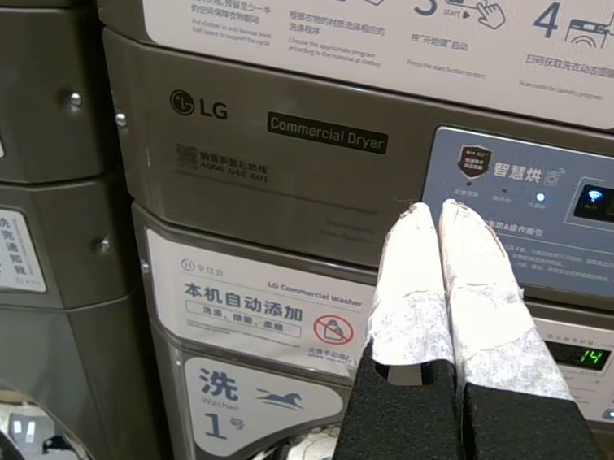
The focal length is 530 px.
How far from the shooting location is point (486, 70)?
0.922 ft

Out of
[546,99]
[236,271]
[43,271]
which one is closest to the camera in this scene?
[546,99]

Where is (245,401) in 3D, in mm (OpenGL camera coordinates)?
(-56, -160, -504)

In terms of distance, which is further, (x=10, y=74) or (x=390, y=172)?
(x=10, y=74)

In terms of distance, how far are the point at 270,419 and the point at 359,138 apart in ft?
1.003

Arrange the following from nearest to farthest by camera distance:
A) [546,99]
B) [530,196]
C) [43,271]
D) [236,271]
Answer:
1. [546,99]
2. [530,196]
3. [236,271]
4. [43,271]

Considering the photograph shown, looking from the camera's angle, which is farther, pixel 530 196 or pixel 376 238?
pixel 376 238

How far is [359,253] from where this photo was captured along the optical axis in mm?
373

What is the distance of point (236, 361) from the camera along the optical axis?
476mm

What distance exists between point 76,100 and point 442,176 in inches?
10.83

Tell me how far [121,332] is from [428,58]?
0.417 metres

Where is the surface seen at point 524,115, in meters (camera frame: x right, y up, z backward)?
(0.125, 0.066, -0.292)

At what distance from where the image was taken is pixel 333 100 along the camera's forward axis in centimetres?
31.6

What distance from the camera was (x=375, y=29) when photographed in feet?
0.940

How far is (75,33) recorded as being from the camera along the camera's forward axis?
39.6cm

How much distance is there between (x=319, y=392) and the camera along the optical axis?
1.537 feet

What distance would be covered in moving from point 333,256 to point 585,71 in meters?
0.202

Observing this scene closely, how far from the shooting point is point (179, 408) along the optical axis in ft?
1.815

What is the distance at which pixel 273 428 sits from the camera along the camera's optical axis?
20.27 inches

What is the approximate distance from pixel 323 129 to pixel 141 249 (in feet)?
0.685

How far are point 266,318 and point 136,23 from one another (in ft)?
0.747

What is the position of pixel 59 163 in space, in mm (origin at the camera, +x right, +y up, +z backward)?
(-186, 50, -441)
